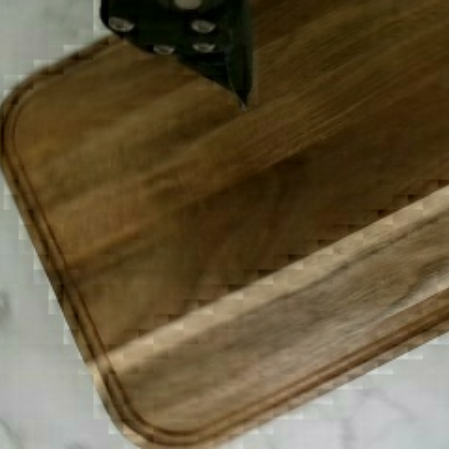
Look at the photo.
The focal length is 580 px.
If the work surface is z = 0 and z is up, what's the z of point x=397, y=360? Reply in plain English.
It's 0 millimeters up.
